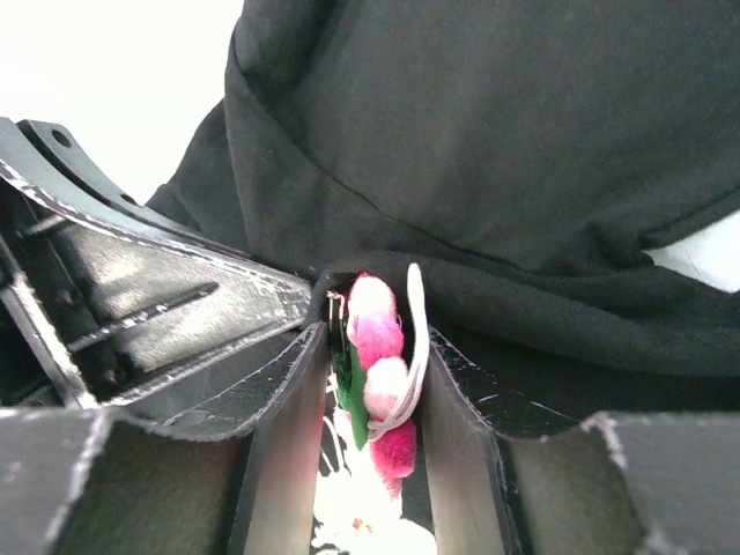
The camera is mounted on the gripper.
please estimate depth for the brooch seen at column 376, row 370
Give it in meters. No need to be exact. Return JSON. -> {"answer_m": 0.13}
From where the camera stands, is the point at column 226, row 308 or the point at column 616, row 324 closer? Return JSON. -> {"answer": "point at column 616, row 324"}
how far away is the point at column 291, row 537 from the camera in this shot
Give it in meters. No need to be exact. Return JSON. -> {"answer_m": 0.09}
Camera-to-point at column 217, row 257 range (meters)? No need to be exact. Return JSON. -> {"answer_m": 0.15}
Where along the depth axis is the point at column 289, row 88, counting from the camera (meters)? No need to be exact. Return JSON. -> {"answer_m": 0.18}
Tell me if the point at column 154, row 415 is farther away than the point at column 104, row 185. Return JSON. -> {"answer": true}
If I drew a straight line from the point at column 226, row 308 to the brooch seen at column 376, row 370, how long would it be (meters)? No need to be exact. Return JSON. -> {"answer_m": 0.06}
